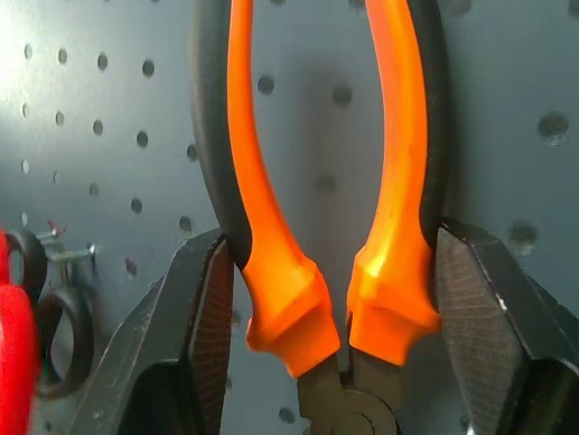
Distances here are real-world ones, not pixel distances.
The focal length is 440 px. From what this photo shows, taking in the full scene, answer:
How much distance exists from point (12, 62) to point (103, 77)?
0.204 ft

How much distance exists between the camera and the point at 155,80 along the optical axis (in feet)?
0.480

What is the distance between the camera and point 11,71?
190 mm

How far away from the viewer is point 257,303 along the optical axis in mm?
89

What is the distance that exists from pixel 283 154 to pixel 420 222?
2.00 inches

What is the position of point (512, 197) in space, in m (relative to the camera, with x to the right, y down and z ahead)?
(0.052, -0.005, 0.101)

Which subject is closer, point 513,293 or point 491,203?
point 513,293

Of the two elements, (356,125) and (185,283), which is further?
(356,125)

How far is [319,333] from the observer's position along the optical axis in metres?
0.092

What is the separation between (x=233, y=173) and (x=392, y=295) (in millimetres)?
39

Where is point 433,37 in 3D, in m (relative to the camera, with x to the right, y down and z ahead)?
(0.028, -0.035, 0.085)

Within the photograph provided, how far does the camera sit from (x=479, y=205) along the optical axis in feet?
0.340

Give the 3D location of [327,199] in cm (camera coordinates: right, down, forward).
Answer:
(1.0, -0.5, 12.2)

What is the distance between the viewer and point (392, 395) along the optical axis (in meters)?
0.093

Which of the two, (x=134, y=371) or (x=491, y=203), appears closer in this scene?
(x=134, y=371)

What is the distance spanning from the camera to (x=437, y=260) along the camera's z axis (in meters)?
0.092

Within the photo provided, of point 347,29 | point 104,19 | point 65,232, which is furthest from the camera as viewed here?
point 65,232

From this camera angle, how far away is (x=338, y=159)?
118 mm

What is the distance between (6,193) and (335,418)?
0.189 meters

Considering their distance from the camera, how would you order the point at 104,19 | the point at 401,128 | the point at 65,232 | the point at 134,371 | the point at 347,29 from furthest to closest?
the point at 65,232 > the point at 104,19 > the point at 347,29 > the point at 401,128 > the point at 134,371

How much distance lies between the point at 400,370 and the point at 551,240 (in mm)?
46

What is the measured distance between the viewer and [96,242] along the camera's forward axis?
0.175 m

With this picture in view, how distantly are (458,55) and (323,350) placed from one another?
7.2cm
